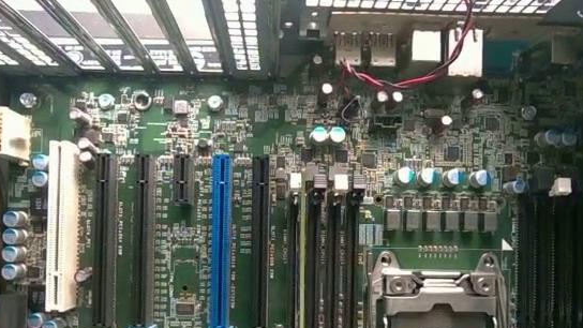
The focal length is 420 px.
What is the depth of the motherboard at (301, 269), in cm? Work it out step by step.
Physical size ≈ 27.5 cm
Opposite edges: (10, 281), (520, 260)
Size in the image = √((520 − 10)² + (281 − 260)²) = 510 px
Depth = focal length × physical size ÷ size in the image = 420 × 27.5 ÷ 510 = 22.6 cm
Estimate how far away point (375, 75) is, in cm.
22.5
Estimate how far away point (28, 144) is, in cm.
22.3
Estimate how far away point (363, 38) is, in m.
0.218
